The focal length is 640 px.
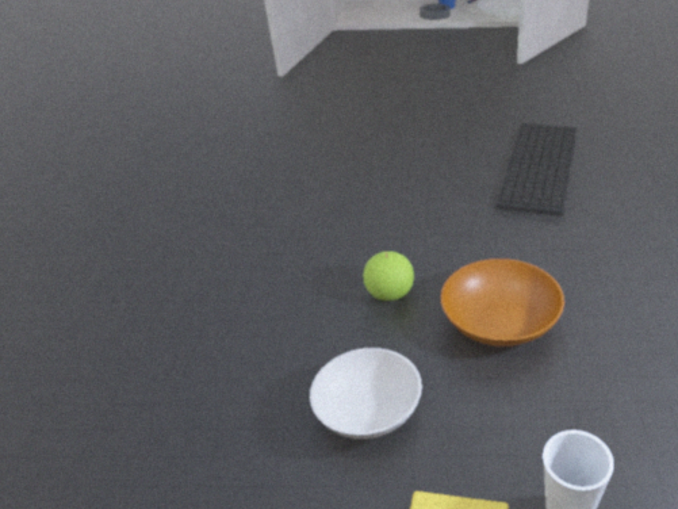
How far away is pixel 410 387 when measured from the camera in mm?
861

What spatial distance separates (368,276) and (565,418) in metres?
0.37

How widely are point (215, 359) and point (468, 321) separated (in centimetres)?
38.2

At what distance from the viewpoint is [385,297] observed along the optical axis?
1.01 m

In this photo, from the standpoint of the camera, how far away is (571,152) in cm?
133.0

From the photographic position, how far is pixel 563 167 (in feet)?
4.20

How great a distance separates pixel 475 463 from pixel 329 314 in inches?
13.91

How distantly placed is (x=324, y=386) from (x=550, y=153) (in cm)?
76.3

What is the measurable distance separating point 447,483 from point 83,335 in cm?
62.4

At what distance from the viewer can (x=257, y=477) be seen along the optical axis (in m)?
0.81

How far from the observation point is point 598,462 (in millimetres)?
667

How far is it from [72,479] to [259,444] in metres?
0.23

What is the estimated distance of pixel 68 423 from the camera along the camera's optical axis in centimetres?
93.0

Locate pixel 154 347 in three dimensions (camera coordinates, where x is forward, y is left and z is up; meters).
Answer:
(1.027, 0.273, -0.140)

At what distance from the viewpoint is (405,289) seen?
1.01 m

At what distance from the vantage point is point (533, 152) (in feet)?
4.42

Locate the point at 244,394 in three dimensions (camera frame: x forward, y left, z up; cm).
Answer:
(92.5, 12.8, -19.5)

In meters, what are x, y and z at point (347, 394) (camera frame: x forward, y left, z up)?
(0.891, -0.013, -0.192)
